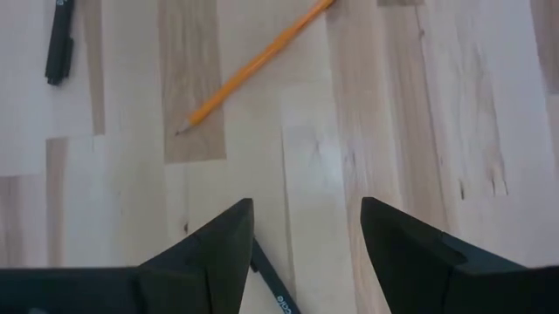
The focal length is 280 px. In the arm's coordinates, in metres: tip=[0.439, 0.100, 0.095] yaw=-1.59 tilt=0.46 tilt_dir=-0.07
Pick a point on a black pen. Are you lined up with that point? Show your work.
Black pen: at (275, 292)
Spot straight below the gripper: (290, 196)
Error right in the picture: about -0.012 m
Error up in the picture: about -0.068 m
Picture right, in the arm's axes = (cos(yaw), sin(yaw)) = (cos(-1.59), sin(-1.59)) = (-0.019, -1.000)
Picture up, in the arm's axes = (-sin(yaw), cos(yaw)) = (1.000, -0.019)
Move = error right * picture right + error up * picture up = -0.012 * (-0.019, -1.000) + (-0.068) * (1.000, -0.019) = (-0.068, 0.013) m
New position = tip + move = (0.439, 0.100) + (-0.068, 0.013) = (0.371, 0.113) m
Length of the move = sqrt((-0.068)^2 + 0.013^2) = 0.069 m
Lined up (within 0.02 m)? 0.069 >= 0.02, so no
